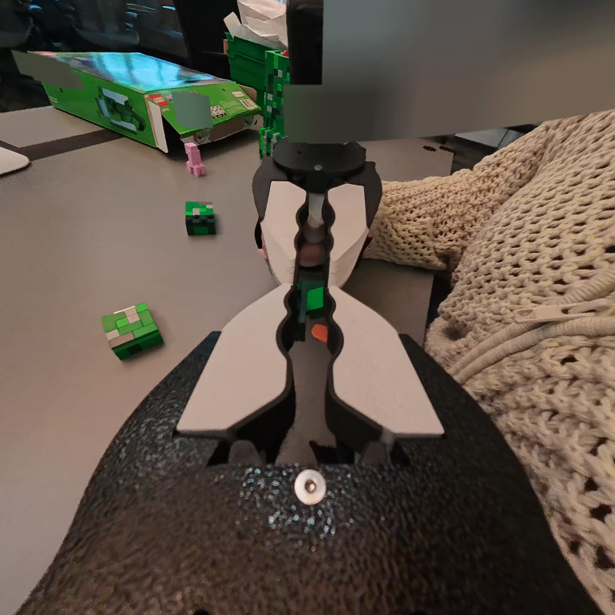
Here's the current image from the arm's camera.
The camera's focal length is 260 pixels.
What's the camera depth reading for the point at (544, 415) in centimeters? around 11.9 cm
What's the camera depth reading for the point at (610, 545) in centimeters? around 8.6 cm
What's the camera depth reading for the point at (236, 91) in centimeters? around 51.0 cm
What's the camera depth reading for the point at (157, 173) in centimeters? around 39.1 cm
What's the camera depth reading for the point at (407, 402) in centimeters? around 7.0 cm
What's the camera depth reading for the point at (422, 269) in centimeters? around 32.7 cm
